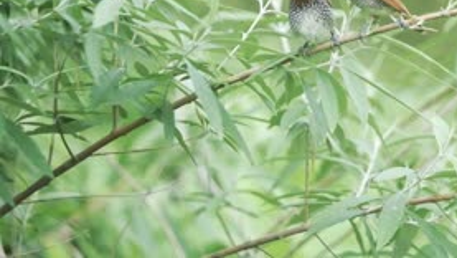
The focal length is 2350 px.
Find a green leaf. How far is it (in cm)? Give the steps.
Location: (216, 111)
Opposite edges: (185, 62), (253, 162)
Span in pixels = sqrt((253 - 185)^2 + (162 - 62)^2) = 121 px
Actual span ≈ 9.8 cm
Depth = focal length * actual span / span in pixels = 2350 * 9.8 / 121 = 190.3 cm
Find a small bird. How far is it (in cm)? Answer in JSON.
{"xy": [307, 7], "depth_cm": 202.8}
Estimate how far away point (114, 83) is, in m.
1.917
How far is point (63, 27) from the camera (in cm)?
203.5
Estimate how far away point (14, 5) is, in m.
2.023
